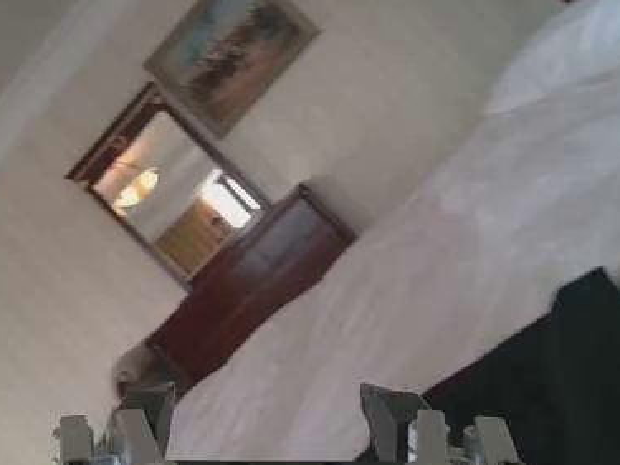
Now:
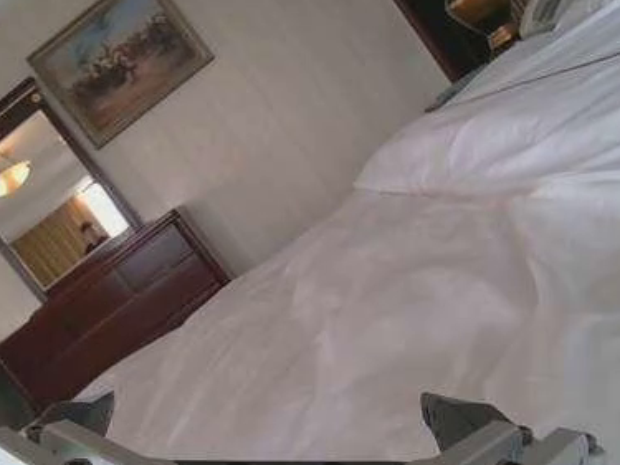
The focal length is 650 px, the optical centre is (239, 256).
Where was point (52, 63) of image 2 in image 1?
[167, 65]
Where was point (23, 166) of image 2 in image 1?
[151, 172]
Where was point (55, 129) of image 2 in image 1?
[178, 127]
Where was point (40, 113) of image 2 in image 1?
[163, 113]
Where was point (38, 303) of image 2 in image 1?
[184, 292]
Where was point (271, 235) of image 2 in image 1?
[400, 197]
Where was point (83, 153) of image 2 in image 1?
[207, 145]
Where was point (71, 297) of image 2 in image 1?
[213, 282]
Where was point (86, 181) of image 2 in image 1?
[212, 175]
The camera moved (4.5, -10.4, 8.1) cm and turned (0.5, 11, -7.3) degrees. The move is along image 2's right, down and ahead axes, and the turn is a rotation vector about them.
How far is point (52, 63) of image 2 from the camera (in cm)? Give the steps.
In image 1: (167, 65)
Lens distortion: small
Corrected for the turn = (167, 65) rotated by (-0.5, -11, 7.3) degrees = (63, 48)
Parallax in y = 48 - 63 = -15 px
Pixels from centre = 48 - 256 = -208 px
Depth = (focal length · move down - pixels from centre · move ahead) / parallax = (650 · (-10.4) - (-208) · 8.1) / (-15) = (-6760 - (-1684.8)) / (-15) = -5075.2 / (-15) = 338.3 cm
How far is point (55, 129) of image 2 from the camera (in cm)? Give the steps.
In image 1: (178, 127)
Lens distortion: small
Corrected for the turn = (178, 127) rotated by (-0.5, -11, 7.3) degrees = (66, 113)
Parallax in y = 113 - 129 = -16 px
Pixels from centre = 113 - 256 = -143 px
Depth = (focal length · move down - pixels from centre · move ahead) / parallax = (650 · (-10.4) - (-143) · 8.1) / (-16) = (-6760 - (-1158.3)) / (-16) = -5601.7 / (-16) = 350.1 cm
